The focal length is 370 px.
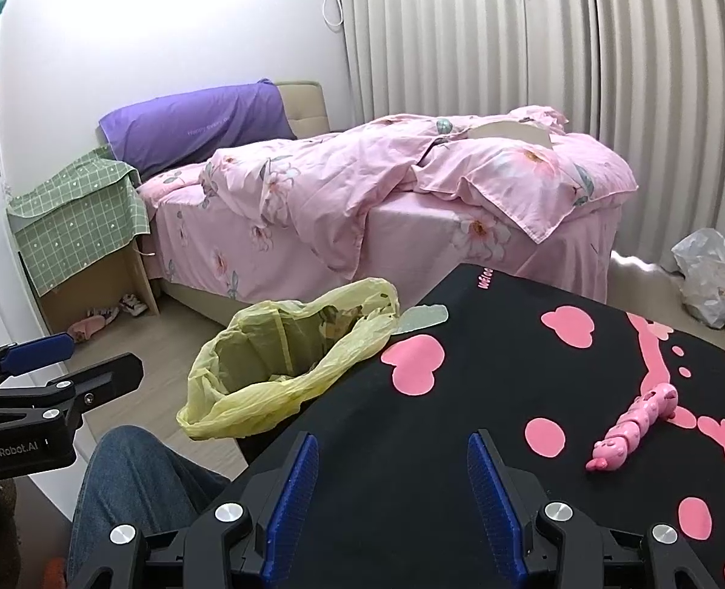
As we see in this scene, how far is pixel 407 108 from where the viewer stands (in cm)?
246.6

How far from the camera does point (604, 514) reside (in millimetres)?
201

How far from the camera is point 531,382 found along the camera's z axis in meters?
0.337

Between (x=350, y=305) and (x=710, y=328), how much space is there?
69.07 inches

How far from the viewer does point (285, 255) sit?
939 mm

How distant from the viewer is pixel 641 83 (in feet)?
4.577

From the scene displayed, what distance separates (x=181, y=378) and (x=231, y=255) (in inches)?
19.49

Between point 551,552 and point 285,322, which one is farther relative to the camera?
point 285,322

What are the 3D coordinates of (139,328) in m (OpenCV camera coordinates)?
(-1.091, 0.128, 1.590)

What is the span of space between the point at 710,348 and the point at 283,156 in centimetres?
86.7

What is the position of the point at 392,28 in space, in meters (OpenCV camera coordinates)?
(0.167, -1.962, 2.229)

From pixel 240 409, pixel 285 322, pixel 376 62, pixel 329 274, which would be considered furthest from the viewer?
pixel 376 62

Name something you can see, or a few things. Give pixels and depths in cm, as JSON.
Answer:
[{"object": "table", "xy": [482, 364], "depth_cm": 36.3}, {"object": "bin", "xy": [282, 364], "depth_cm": 55.0}, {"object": "scrap", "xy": [425, 316], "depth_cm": 42.7}, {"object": "pink jointed toy", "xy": [633, 425], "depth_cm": 23.9}]

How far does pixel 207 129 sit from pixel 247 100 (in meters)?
0.351

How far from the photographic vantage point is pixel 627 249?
183.1cm

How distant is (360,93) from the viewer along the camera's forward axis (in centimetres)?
265.4

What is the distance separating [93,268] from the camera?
1577 mm

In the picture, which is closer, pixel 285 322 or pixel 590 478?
pixel 590 478
